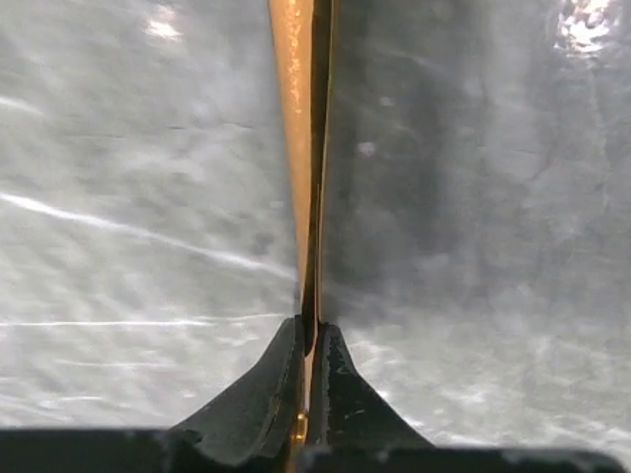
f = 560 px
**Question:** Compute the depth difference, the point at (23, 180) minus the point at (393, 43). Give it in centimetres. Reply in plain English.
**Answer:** The extra depth of the point at (23, 180) over the point at (393, 43) is 4cm.

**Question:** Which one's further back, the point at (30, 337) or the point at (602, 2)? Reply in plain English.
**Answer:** Of the point at (30, 337) and the point at (602, 2), the more distant from the viewpoint is the point at (30, 337).

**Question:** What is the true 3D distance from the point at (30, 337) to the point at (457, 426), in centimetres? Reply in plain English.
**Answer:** The real-world distance between the point at (30, 337) and the point at (457, 426) is approximately 15cm.

